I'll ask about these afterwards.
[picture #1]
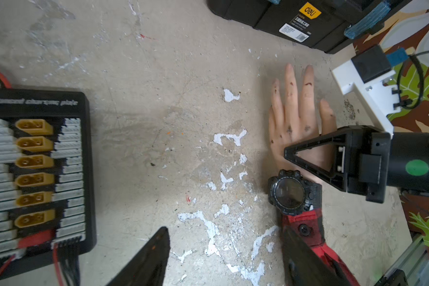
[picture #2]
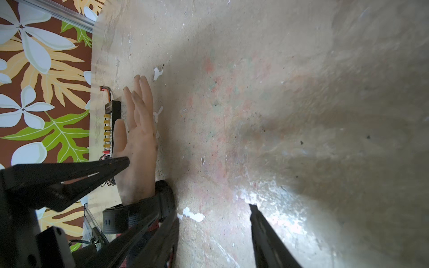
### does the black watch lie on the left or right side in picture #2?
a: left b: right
a: left

